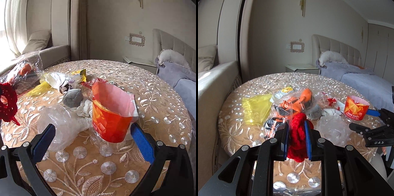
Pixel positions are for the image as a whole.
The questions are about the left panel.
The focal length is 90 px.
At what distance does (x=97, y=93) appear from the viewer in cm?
11.6

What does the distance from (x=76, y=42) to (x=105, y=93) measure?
0.99 metres

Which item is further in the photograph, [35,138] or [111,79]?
[111,79]

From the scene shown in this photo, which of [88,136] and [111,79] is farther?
[111,79]

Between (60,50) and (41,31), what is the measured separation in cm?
57.3

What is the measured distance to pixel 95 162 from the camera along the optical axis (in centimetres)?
12.5

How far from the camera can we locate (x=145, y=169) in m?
0.10

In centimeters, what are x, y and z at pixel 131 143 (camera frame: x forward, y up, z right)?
(15.4, -8.7, 6.5)

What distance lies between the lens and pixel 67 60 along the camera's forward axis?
3.098 ft

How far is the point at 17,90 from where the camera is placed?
120 mm

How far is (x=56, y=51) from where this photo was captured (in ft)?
2.29

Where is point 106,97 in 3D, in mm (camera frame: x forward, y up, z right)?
(111, 1, 10)

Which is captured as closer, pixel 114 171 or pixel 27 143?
pixel 27 143

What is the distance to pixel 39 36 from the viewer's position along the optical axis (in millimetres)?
812

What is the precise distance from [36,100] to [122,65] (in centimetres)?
53.4

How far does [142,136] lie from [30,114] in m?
0.26

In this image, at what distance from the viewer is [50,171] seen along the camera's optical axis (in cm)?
9.9
